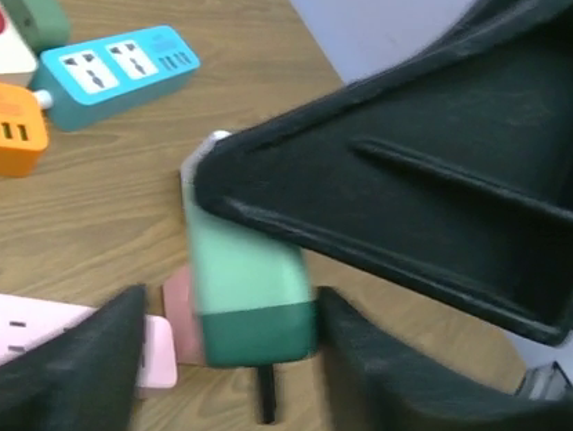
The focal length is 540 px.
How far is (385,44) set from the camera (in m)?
0.771

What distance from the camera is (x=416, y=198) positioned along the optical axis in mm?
113

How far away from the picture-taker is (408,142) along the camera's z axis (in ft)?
0.368

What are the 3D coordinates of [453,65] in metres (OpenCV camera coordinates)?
(0.032, -0.029, 0.108)

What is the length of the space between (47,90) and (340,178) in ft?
1.049

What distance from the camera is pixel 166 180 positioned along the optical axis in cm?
42.8

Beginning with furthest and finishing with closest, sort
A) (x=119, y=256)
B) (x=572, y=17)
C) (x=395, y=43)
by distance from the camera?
(x=395, y=43) > (x=119, y=256) > (x=572, y=17)

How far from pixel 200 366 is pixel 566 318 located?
0.289m

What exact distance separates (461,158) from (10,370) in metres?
0.093

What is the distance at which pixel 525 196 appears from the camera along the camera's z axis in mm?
108

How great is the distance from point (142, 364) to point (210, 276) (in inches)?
1.38

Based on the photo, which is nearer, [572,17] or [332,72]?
[572,17]

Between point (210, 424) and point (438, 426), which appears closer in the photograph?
point (438, 426)

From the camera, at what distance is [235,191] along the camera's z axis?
11.4 centimetres

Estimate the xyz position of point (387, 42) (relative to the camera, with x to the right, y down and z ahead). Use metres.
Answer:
(0.139, -0.241, 0.770)

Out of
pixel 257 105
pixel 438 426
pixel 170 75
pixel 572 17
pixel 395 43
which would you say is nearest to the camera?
pixel 438 426

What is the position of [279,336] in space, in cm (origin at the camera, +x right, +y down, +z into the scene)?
(-0.2, 2.7, 12.2)

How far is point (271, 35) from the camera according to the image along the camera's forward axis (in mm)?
697

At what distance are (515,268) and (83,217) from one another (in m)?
0.303

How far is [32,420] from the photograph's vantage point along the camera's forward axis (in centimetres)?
6.7

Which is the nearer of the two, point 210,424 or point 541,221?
point 541,221

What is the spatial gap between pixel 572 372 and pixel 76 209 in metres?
0.672

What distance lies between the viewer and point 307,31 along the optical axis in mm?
785
